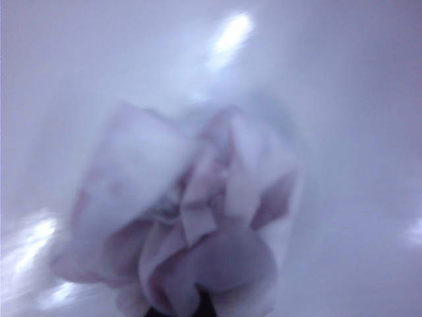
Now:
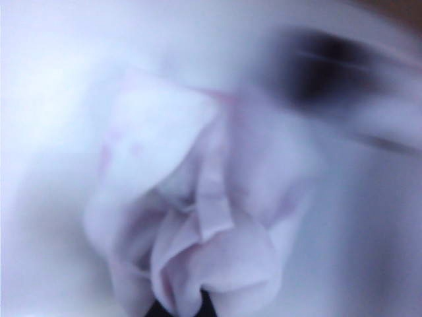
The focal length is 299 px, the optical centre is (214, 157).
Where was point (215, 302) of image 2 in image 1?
moved
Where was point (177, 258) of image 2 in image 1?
moved
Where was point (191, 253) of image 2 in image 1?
moved
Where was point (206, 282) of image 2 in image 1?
moved
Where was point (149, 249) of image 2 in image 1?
moved
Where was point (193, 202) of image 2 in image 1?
moved
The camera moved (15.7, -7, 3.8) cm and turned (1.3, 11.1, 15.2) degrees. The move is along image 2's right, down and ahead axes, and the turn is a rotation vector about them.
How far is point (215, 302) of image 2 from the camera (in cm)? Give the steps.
Same point in image 1: it moved, so can't triangulate
Depth by eye ~ 9.6 cm
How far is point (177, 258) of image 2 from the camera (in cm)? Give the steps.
Same point in image 1: it moved, so can't triangulate
Depth by eye ~ 9.4 cm
